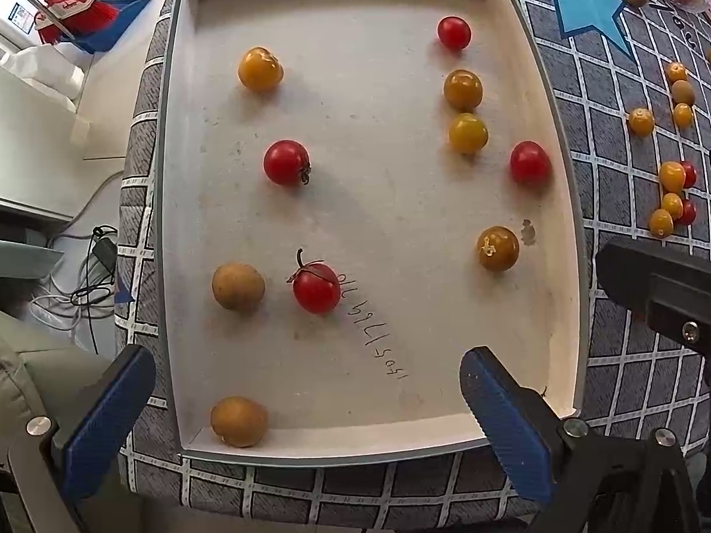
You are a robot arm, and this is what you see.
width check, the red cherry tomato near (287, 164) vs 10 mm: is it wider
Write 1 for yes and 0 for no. 1
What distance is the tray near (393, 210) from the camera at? Somewhere near 18.9 cm.
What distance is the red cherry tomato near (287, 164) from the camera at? 17.5 cm or so.
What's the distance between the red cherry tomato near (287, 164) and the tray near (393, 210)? Around 6.0 cm.
